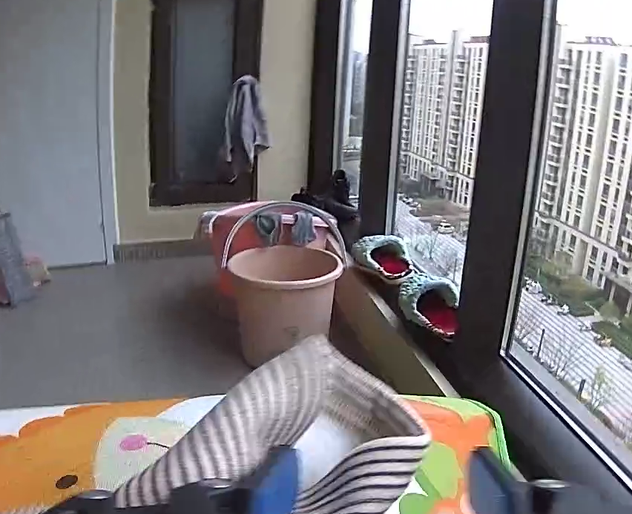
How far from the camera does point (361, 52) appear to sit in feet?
6.479

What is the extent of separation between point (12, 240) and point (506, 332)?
168.3 cm

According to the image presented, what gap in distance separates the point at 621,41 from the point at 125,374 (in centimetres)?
136.2

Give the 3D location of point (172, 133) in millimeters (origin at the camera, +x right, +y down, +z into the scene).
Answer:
(-583, -503, 2149)

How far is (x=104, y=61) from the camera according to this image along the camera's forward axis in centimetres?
195.7

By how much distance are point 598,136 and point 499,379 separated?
1.517 ft

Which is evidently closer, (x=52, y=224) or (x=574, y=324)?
(x=574, y=324)

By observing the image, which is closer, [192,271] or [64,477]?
[64,477]

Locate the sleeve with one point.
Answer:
[316, 417]

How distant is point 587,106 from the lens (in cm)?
76.9

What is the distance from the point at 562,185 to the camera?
0.835 m

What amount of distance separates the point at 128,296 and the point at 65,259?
0.463 metres

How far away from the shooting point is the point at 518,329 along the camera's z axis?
3.182 feet

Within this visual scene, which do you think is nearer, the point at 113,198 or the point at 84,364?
the point at 84,364

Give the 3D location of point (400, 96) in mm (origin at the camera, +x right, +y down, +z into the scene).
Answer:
(226, -452, 1485)

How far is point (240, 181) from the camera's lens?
225.2cm

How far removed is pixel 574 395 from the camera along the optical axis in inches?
32.04

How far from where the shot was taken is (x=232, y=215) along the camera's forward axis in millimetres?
1579
